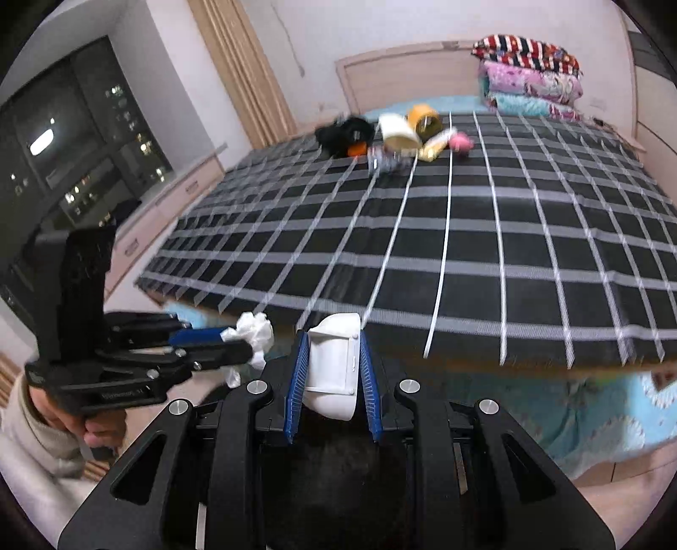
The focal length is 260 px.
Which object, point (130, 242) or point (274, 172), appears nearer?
point (274, 172)

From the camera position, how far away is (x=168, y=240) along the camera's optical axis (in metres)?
0.43

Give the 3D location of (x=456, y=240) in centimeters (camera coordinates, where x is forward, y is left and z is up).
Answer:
(19.5, -9.7, 3.1)

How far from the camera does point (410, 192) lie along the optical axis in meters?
0.26

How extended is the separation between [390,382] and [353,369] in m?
0.03

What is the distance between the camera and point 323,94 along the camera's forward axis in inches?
67.29

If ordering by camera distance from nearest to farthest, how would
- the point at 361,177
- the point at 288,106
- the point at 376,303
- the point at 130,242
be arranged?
the point at 376,303
the point at 361,177
the point at 130,242
the point at 288,106

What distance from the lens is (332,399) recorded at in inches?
4.04

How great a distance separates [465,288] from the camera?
0.16 meters

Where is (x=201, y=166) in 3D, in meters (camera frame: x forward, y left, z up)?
(1.376, 0.868, 0.708)

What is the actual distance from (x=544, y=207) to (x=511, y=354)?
15.9 centimetres

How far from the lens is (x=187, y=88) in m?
1.11

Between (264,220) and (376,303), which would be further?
(264,220)

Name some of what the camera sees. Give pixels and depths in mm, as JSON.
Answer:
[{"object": "white plastic box", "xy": [332, 368], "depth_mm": 108}]

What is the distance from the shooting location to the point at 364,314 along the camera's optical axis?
0.18 metres

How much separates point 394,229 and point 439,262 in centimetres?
5.8

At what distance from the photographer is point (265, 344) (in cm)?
16.0

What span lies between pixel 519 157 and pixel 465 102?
150.8 centimetres
